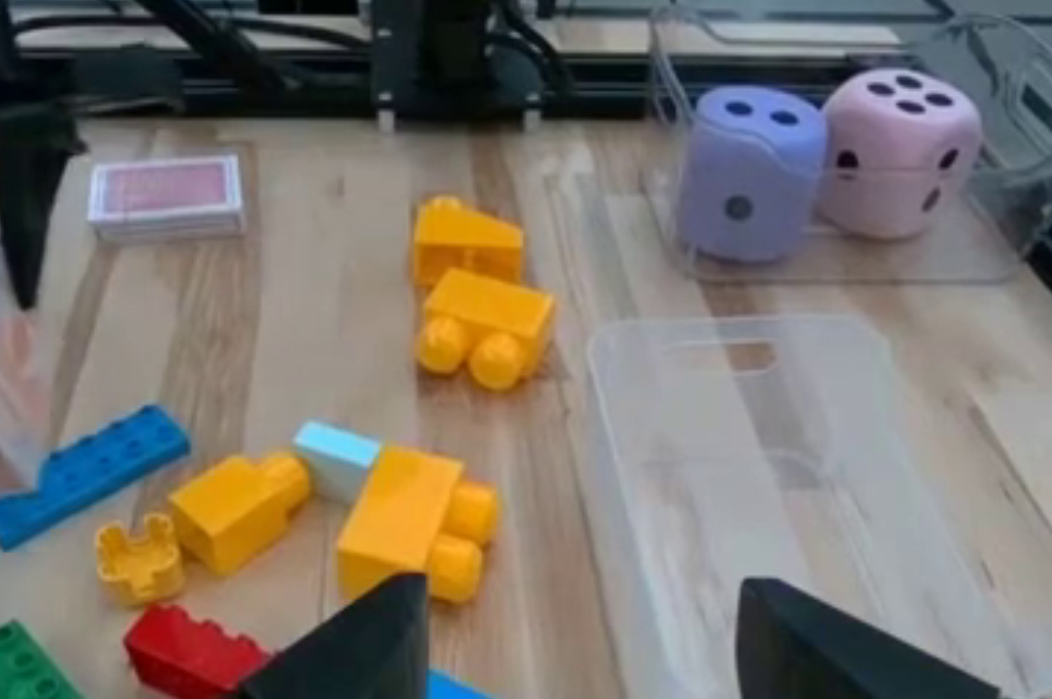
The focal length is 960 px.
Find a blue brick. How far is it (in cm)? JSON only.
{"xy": [89, 471], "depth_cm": 44.6}
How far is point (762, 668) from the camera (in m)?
0.098
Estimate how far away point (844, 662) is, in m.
0.082
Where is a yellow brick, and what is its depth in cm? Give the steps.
Pixel: (239, 500)
Opposite edges: (183, 545), (303, 466)
Size in the image = √((303 - 183)² + (545 - 466)²) = 144 px
True size ≈ 6.2 cm
Depth = focal length × true size / size in the image = 960 × 6.2 / 144 = 41.3 cm
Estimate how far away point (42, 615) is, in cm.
40.2
